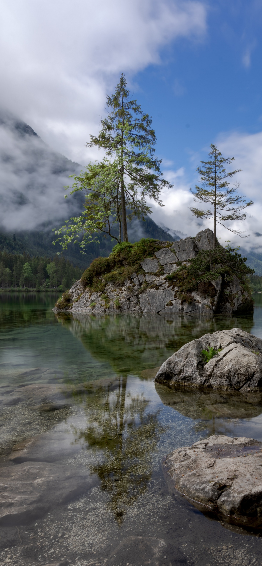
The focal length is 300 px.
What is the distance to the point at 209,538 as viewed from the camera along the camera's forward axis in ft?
8.32

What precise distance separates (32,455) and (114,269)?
25.9 m

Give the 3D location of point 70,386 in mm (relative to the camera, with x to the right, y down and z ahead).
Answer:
(-1450, 2453, 7037)

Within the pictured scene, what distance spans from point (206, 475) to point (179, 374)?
4.05 m

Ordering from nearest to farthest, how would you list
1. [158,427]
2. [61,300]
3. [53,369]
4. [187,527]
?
[187,527], [158,427], [53,369], [61,300]

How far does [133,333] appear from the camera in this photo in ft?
47.8

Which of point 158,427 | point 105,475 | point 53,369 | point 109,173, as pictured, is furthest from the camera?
point 109,173

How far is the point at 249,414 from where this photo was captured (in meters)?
5.28

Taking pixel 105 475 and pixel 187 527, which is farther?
pixel 105 475

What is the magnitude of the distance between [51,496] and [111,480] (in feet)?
2.14

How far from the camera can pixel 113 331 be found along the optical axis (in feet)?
50.7

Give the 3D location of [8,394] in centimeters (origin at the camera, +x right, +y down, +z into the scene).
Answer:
(-266, 241, 641)

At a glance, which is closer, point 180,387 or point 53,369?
point 180,387

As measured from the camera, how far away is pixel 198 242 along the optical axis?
27.5 meters

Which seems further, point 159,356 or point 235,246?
point 235,246

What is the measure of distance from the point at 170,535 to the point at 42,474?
1671 mm

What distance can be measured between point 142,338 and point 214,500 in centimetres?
1040

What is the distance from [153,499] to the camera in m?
3.05

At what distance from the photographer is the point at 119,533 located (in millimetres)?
2602

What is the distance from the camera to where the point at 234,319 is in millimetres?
19390

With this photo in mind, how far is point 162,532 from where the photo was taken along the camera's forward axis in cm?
260

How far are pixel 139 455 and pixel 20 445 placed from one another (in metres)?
1.76

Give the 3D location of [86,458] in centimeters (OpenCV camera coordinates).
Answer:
(-57, 228, 385)
